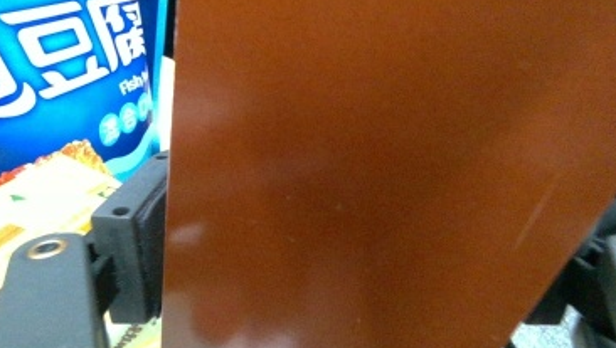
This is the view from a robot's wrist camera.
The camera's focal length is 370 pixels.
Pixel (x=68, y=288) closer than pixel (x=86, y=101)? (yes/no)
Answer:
Yes.
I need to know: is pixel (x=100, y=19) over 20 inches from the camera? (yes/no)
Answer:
No.
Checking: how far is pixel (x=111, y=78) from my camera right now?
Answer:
7.3 inches.
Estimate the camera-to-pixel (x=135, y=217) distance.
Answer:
2.9 inches.
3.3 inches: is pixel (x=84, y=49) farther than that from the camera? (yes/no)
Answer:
Yes.
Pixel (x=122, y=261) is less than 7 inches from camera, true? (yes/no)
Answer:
Yes.
